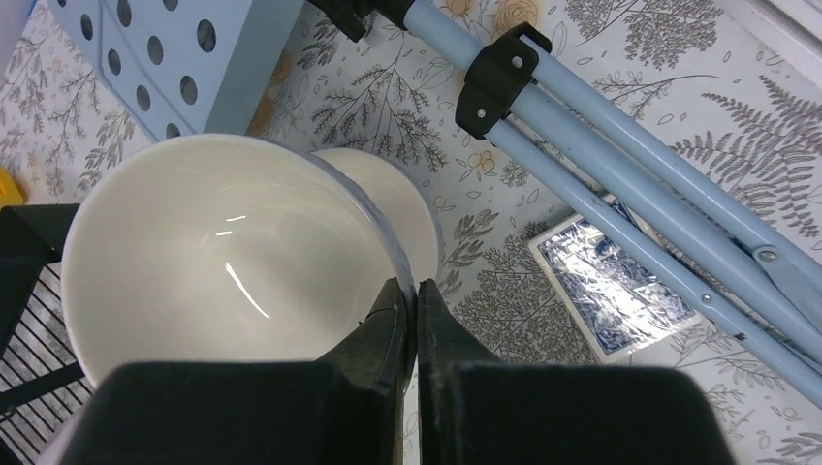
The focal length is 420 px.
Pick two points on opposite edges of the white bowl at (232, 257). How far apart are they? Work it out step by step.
Actual span ≈ 10.6 cm
Edges: (63, 270), (390, 231)
Span in the image = √((390 − 63)² + (270 − 231)²) = 329 px
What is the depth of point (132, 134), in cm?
35.9
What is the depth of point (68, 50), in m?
0.37
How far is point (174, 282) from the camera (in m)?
0.16
